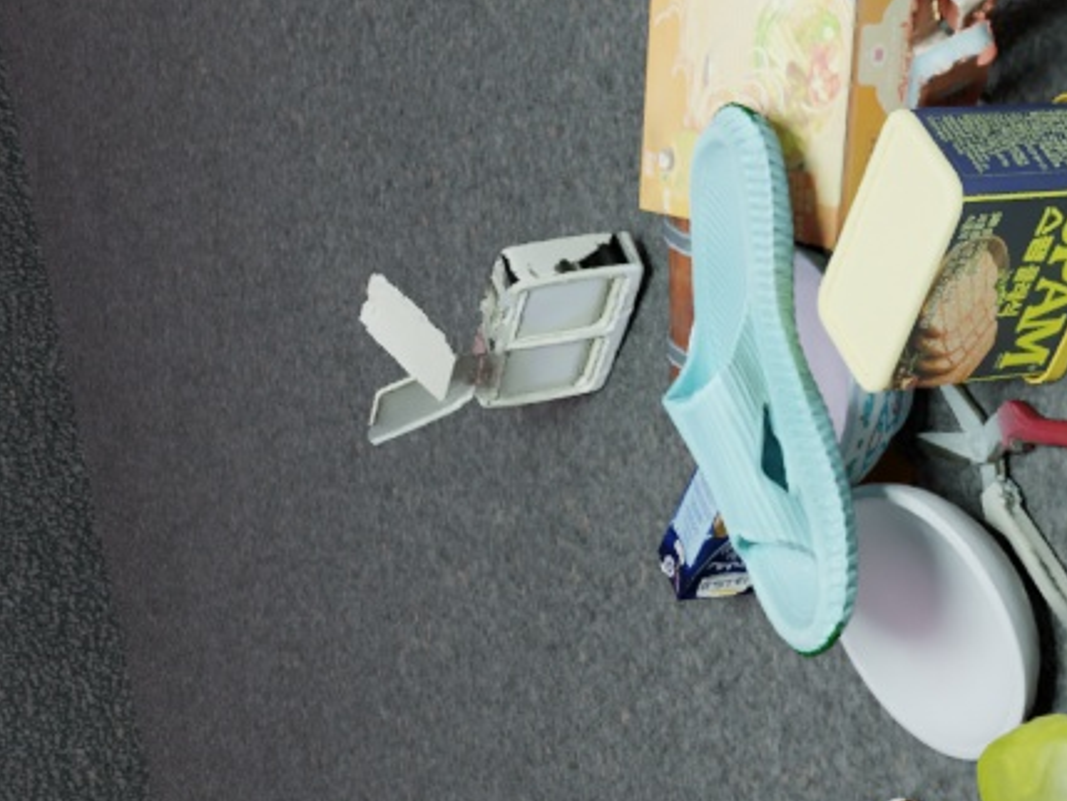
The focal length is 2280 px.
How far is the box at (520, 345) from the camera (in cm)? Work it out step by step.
Edge pixels: (363, 326), (646, 265)
Physical size ≈ 18.7 cm
Size in pixels = sqrt((646 - 363)^2 + (326 - 265)^2) = 289 px
Distance = focal length * physical size / size in pixels = 2280 * 18.7 / 289 = 147.5 cm
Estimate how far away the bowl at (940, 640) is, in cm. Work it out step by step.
Edge pixels: (938, 496), (938, 753)
Physical size ≈ 12.9 cm
Size in pixels = 753 - 496 = 257 px
Distance = focal length * physical size / size in pixels = 2280 * 12.9 / 257 = 114.4 cm
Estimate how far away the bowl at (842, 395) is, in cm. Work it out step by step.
Edge pixels: (799, 251), (875, 467)
Physical size ≈ 12.0 cm
Size in pixels = sqrt((875 - 799)^2 + (467 - 251)^2) = 229 px
Distance = focal length * physical size / size in pixels = 2280 * 12.0 / 229 = 119.5 cm
